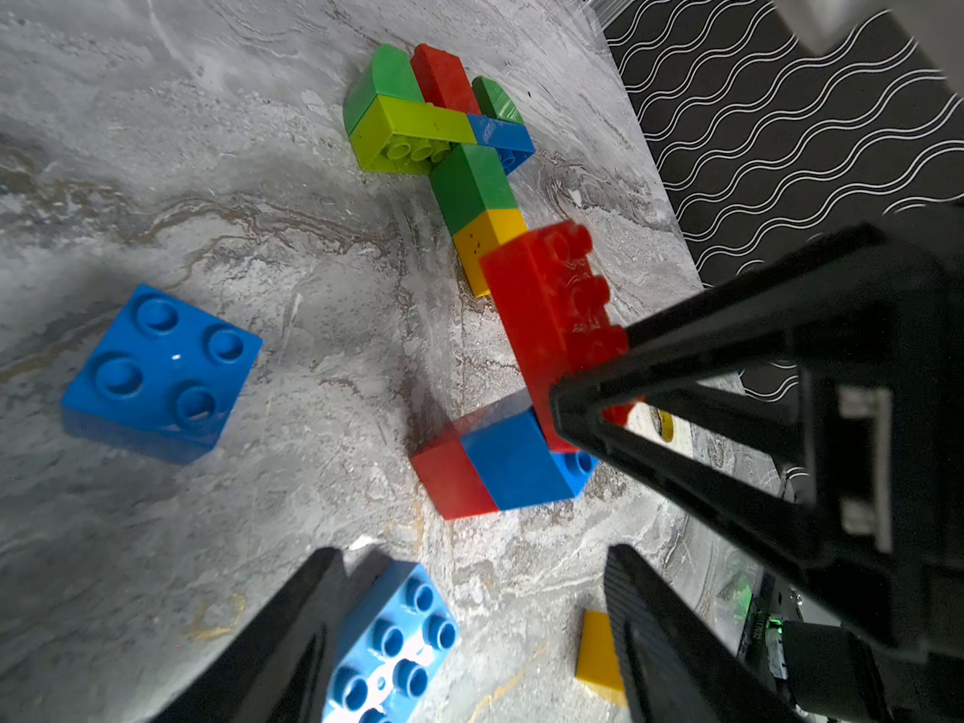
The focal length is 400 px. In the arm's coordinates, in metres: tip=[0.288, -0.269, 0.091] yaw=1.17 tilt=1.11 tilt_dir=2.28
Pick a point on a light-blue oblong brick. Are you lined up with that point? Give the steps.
Light-blue oblong brick: at (392, 639)
Where the gripper would land if lowered straight down: (333, 567)
Gap right in the image ≈ 0.016 m
Gap up in the image ≈ -0.020 m
Image right, in the arm's axes = (cos(yaw), sin(yaw)) = (cos(1.17), sin(1.17)) = (0.390, 0.921)
Image up, in the arm's axes = (-sin(yaw), cos(yaw)) = (-0.921, 0.390)
Move = gap right · image right + gap up · image up = 0.016 · (0.390, 0.921) + (-0.020) · (-0.921, 0.390) = (0.025, 0.007) m
Goal = tip + move = (0.288, -0.269) + (0.025, 0.007) = (0.313, -0.262) m
Distance to move = √(0.025² + 0.007²) = 0.026 m
Lined up (within 0.02 m)? 0.026 ≥ 0.02, so no
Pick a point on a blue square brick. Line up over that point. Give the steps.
Blue square brick: at (160, 369)
Where the gripper would land if lowered straight down: (333, 567)
Gap right in the image ≈ -0.069 m
Gap up in the image ≈ 0.042 m
Image right, in the arm's axes = (cos(yaw), sin(yaw)) = (cos(1.17), sin(1.17)) = (0.390, 0.921)
Image up, in the arm's axes = (-sin(yaw), cos(yaw)) = (-0.921, 0.390)
Move = gap right · image right + gap up · image up = -0.069 · (0.390, 0.921) + 0.042 · (-0.921, 0.390) = (-0.066, -0.047) m
Goal = tip + move = (0.288, -0.269) + (-0.066, -0.047) = (0.222, -0.316) m
Distance to move = √((-0.066)² + (-0.047)²) = 0.081 m
Lined up before the move (within 0.02 m)? 0.081 ≥ 0.02, so no
